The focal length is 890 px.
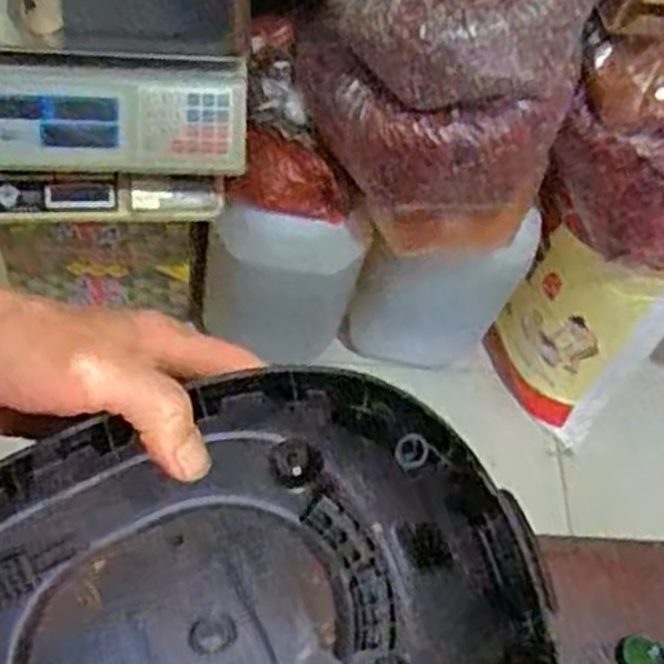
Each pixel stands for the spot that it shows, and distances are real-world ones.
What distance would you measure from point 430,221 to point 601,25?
311 mm

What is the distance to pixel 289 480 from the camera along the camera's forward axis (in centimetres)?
42.1

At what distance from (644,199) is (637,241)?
0.065 meters

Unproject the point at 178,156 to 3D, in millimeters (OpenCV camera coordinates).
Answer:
(-186, -213, 1055)

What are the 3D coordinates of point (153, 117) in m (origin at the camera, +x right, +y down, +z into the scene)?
(-0.210, -0.252, 1.021)

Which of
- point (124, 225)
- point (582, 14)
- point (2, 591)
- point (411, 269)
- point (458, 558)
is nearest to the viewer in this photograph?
point (2, 591)

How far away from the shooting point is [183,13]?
3.835ft

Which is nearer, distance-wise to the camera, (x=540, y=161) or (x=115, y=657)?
(x=115, y=657)

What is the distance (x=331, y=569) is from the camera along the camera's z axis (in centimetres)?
43.5

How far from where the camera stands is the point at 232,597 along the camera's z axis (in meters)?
0.431

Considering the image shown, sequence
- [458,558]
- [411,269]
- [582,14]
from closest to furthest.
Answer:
[458,558] < [582,14] < [411,269]

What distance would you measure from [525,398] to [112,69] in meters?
0.927

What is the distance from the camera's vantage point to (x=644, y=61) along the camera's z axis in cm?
111.2

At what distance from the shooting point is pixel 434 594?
43.8 centimetres

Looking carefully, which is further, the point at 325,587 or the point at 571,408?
the point at 571,408

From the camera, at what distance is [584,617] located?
0.700 meters

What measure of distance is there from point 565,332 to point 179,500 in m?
1.093

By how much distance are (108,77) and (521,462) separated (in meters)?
1.018

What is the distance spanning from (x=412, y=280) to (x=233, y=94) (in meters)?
0.438

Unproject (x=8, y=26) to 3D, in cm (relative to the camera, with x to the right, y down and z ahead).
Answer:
(-37.5, -35.5, 98.3)

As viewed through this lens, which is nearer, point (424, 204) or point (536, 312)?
point (424, 204)

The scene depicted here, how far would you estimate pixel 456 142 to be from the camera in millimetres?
1051

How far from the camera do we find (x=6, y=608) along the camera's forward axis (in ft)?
1.288
